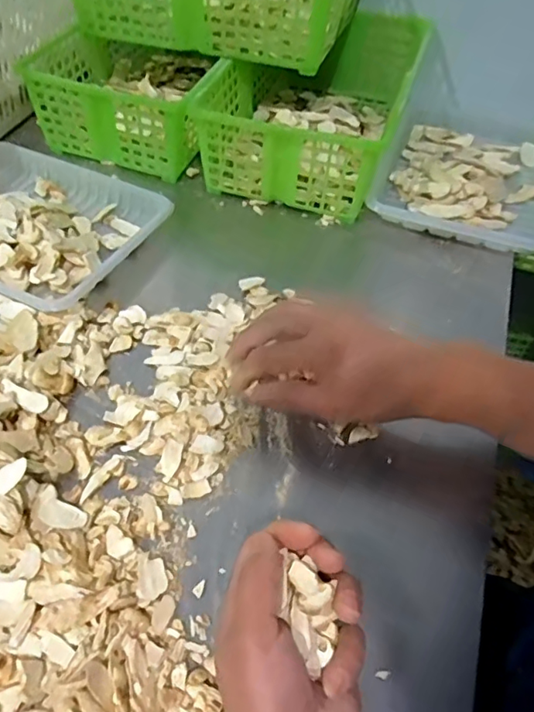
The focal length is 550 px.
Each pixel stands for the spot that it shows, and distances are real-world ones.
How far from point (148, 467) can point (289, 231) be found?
1.089 feet

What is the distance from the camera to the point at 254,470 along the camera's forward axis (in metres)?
0.42

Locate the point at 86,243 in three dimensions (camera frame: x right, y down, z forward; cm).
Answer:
(-18.5, -11.5, 54.6)

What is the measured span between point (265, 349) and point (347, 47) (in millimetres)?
610

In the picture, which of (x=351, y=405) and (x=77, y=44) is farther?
(x=77, y=44)

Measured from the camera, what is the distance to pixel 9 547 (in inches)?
13.80

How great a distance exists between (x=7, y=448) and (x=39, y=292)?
0.19 meters

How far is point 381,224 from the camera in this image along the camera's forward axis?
0.64 m

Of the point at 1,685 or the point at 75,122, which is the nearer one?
the point at 1,685

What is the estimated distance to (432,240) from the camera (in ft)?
2.05

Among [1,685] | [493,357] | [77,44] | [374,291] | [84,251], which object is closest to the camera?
[1,685]

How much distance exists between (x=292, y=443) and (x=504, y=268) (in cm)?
32.3

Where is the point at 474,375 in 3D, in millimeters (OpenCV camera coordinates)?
(140, 14, 389)

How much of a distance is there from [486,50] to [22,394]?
2.621 ft

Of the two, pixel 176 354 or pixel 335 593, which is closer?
pixel 335 593

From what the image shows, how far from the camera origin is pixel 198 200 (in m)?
0.65

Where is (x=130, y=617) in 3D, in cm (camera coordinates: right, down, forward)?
(-8.7, 16.5, 34.0)

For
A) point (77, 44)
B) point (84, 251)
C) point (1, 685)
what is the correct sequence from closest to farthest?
1. point (1, 685)
2. point (84, 251)
3. point (77, 44)

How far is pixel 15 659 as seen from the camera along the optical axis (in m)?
0.31

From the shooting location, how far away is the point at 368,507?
0.43m

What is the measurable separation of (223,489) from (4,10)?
0.78 m

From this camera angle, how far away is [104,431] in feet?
1.41

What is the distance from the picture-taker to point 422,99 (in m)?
0.87
